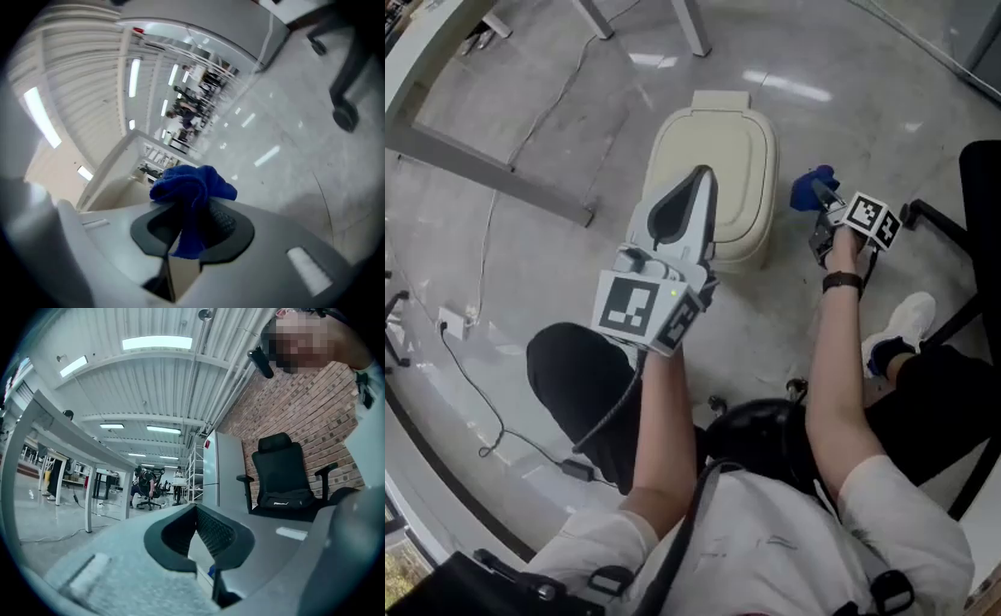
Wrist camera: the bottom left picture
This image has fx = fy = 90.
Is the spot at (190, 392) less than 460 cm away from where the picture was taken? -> yes
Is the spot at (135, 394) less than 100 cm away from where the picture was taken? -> no
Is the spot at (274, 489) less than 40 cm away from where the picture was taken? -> no
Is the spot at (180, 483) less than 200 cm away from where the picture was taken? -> no
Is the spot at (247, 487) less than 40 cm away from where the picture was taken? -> no
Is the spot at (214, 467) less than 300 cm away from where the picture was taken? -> yes
